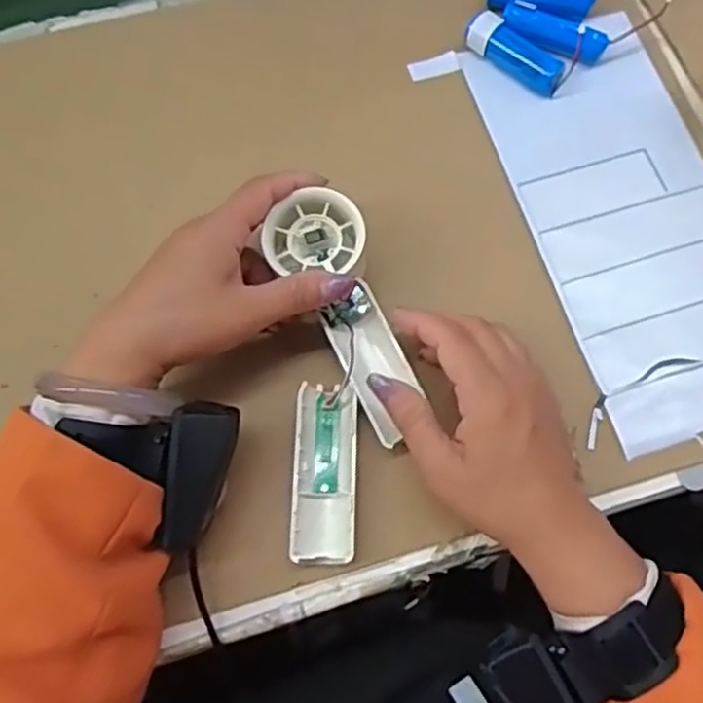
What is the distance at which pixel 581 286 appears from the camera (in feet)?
1.432

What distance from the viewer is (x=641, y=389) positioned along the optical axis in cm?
41.1

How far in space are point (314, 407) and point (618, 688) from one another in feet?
0.685

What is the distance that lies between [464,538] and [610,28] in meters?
0.362

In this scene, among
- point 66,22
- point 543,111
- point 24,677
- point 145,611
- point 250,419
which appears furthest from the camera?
point 66,22

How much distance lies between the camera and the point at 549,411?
366 millimetres

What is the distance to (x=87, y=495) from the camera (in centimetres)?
33.8

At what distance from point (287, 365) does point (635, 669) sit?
241 mm

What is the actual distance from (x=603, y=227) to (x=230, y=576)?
0.304m

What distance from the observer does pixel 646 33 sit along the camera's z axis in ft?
1.598

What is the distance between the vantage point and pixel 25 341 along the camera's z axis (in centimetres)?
51.6

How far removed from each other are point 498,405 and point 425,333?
0.185ft

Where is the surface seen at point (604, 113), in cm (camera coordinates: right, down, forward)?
(17.3, -16.3, 47.7)

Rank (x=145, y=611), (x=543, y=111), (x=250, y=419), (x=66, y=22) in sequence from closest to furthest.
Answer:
(x=145, y=611) → (x=250, y=419) → (x=543, y=111) → (x=66, y=22)

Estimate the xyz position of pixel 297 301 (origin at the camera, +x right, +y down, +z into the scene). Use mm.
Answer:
(-28, -27, 386)

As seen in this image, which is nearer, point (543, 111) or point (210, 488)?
point (210, 488)

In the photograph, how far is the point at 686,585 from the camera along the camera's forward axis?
14.48 inches

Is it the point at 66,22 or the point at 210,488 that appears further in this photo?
the point at 66,22

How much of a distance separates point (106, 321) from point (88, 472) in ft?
0.239

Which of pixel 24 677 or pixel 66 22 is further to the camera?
pixel 66 22

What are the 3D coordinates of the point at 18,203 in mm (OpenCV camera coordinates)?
(-230, -104, 516)

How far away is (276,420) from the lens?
1.416 feet

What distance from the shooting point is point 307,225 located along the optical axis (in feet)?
1.371
